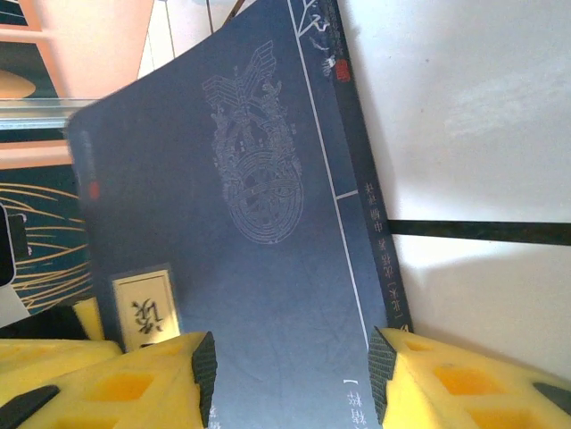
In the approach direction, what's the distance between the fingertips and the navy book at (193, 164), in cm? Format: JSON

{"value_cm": 6.9}

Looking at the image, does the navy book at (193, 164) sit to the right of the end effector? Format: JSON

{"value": false}

